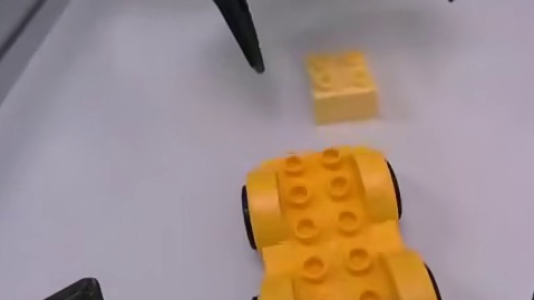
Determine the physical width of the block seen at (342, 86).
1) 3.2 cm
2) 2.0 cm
1
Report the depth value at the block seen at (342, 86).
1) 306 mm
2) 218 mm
2
